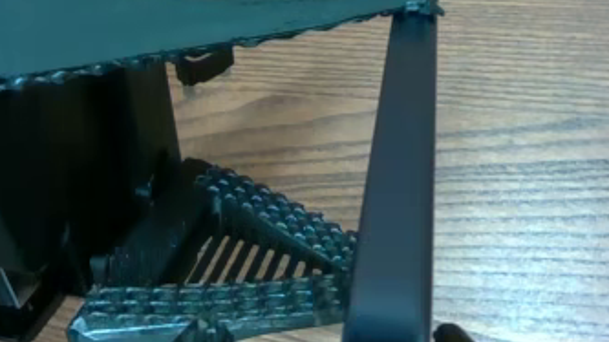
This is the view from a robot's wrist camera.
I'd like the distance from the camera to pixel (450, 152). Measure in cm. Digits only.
34.0
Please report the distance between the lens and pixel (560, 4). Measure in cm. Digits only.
35.4
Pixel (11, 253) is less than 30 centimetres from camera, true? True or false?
True.
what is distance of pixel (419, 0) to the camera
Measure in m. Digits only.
0.097
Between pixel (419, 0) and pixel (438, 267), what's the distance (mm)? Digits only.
245
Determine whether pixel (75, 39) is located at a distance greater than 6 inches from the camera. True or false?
False.
